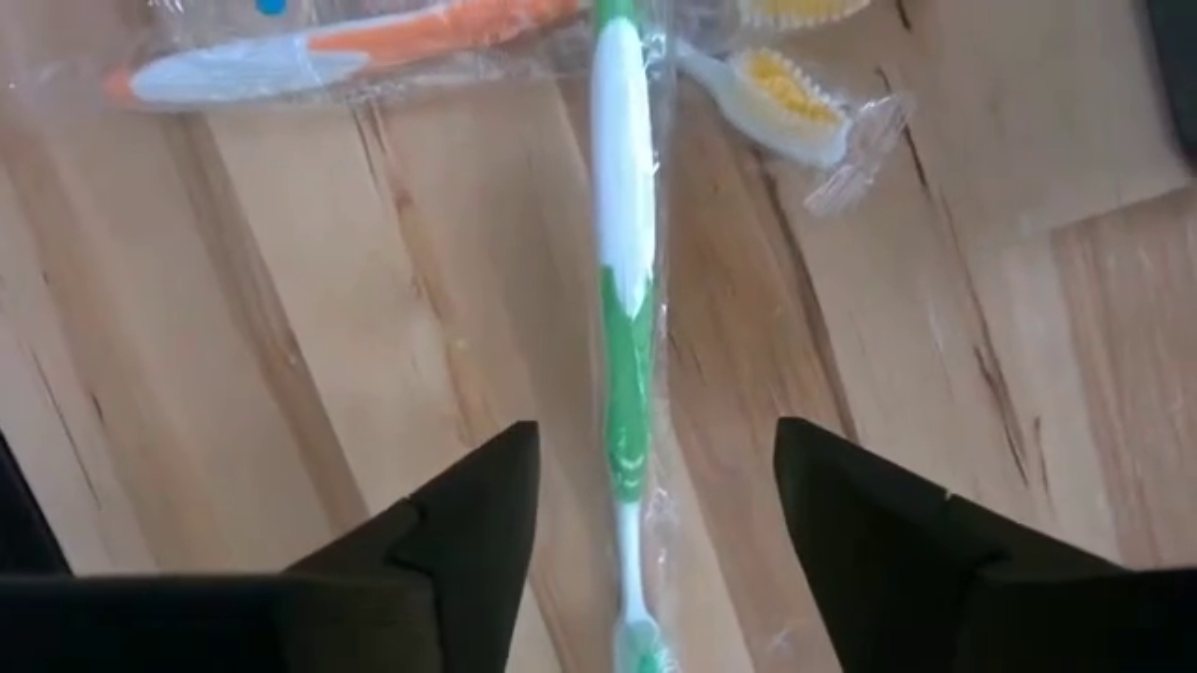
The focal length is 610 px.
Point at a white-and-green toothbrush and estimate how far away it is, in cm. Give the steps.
Pixel: (621, 120)
Endpoints: (605, 337), (654, 335)
Size in pixels = sqrt((654 - 605)^2 + (337 - 335)^2) = 49 px
True size ≈ 1.1 cm
Depth = focal length * true size / size in pixels = 610 * 1.1 / 49 = 13.7 cm
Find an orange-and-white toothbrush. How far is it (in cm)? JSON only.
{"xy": [255, 68], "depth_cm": 14.1}
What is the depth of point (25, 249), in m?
0.161
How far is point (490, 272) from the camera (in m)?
0.151
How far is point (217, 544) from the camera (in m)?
0.171
